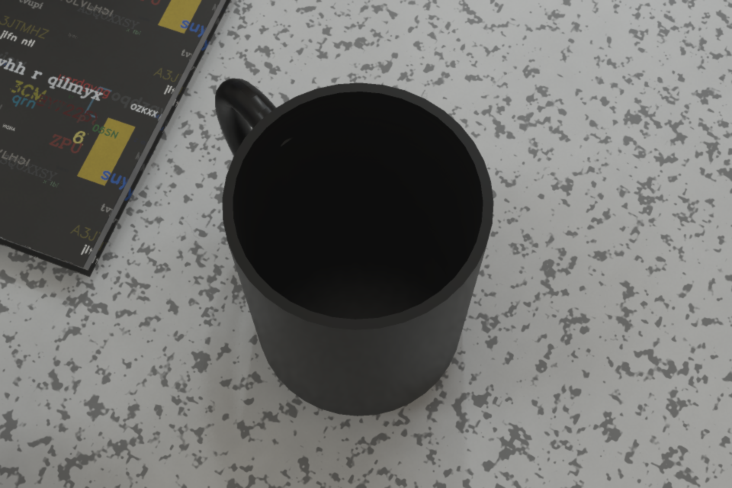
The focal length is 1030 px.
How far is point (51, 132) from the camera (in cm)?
40.3
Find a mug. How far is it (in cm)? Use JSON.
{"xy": [354, 237], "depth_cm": 39.3}
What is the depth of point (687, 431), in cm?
36.9
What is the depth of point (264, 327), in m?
0.318
